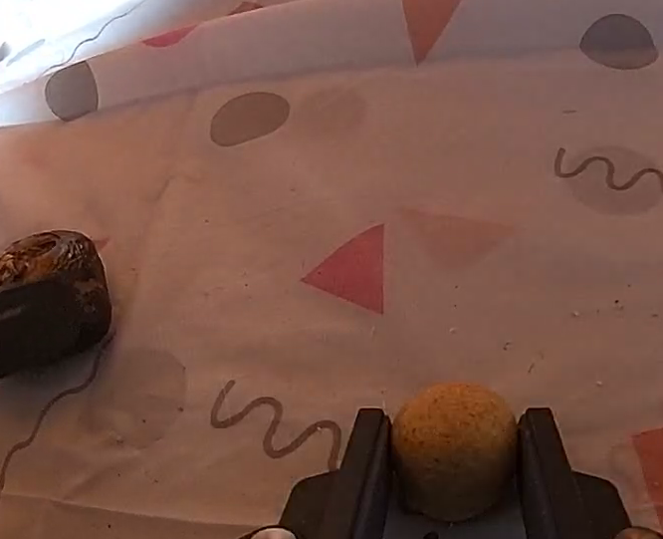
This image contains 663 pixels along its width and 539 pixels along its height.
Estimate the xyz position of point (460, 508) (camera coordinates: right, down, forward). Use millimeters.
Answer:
(23, 46, 108)

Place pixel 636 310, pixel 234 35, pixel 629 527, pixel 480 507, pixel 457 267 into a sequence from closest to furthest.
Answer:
1. pixel 629 527
2. pixel 480 507
3. pixel 636 310
4. pixel 457 267
5. pixel 234 35

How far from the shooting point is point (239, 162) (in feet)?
0.680

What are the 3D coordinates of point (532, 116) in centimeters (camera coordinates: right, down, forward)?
(6.5, -5.1, 19.0)

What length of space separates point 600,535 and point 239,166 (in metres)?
0.163

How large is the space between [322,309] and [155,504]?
65 mm

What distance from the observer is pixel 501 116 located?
19.3 centimetres

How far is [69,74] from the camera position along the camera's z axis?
0.836 ft

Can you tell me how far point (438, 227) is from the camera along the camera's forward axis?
16.7cm

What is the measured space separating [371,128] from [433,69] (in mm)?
38

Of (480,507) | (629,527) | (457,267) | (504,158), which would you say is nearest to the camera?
(629,527)

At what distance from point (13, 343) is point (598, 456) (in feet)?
0.425

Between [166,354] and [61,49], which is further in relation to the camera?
[61,49]

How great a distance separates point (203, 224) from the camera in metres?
0.191

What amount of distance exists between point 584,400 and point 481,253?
5.0 cm

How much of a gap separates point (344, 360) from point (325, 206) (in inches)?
2.14

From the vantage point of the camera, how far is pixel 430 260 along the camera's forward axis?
16.1 cm

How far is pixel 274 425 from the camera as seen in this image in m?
0.140

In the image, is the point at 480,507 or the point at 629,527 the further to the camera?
the point at 480,507

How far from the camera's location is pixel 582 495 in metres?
0.087

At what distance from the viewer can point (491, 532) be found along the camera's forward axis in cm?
11.0

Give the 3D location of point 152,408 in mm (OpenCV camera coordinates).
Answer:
(-47, 35, 151)

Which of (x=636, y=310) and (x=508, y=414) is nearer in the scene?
(x=508, y=414)
